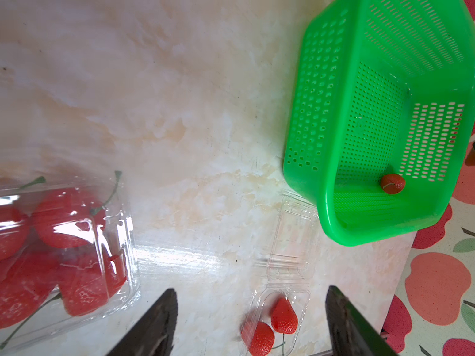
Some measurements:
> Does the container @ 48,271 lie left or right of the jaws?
Left
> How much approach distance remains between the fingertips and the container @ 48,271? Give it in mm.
29 millimetres
